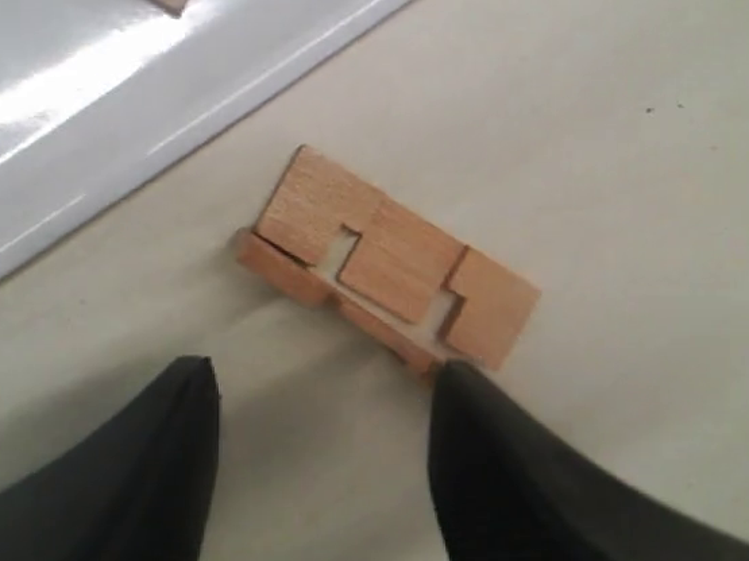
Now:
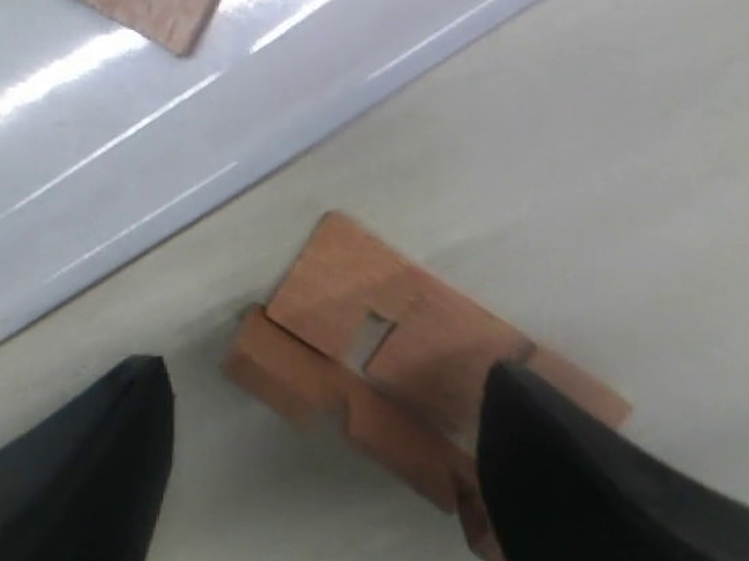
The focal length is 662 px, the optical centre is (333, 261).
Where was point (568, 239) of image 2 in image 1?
[485, 161]
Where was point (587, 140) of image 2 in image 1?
[492, 84]
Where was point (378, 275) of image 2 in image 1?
[345, 196]
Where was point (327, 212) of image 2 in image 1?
[300, 145]
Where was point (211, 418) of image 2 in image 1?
[207, 334]
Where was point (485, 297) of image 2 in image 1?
[427, 211]
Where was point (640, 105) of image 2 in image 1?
[526, 57]
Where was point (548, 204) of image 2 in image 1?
[468, 134]
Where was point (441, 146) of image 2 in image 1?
[387, 89]
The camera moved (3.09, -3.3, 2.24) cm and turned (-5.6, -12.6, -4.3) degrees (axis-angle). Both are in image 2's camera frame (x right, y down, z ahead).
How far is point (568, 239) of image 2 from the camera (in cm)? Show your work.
Match in image 1: (485, 161)
Lens distortion: small
With the camera's turn undone = (485, 161) rotated by (5.6, 12.6, 4.3) degrees = (665, 101)
Parallax in y = 101 − 239 = -138 px
Pixels from centre = 101 − 261 = -160 px
Depth = (focal length × move down − pixels from centre × move ahead) / parallax = (662 × (-3.3) − (-160) × 2.24) / (-138) = (-2184.6 − (-358.4)) / (-138) = -1826.2 / (-138) = 13.2 cm
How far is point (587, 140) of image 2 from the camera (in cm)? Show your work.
Match in image 1: (492, 84)
Lens distortion: small
With the camera's turn undone = (492, 84) rotated by (5.6, 12.6, 4.3) degrees = (683, 13)
Parallax in y = 13 − 140 = -127 px
Pixels from centre = 13 − 261 = -248 px
Depth = (focal length × move down − pixels from centre × move ahead) / parallax = (662 × (-3.3) − (-248) × 2.24) / (-127) = (-2184.6 − (-555.52)) / (-127) = -1629.08 / (-127) = 12.8 cm
